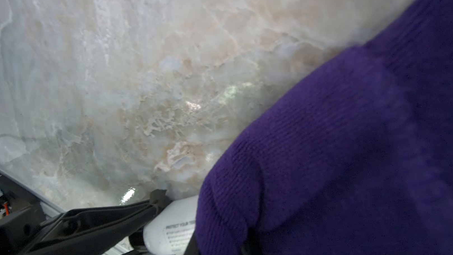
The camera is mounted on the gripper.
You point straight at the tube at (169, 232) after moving 4.0 cm to the left and 2.7 cm down.
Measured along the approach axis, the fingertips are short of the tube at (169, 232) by 1.9 cm.
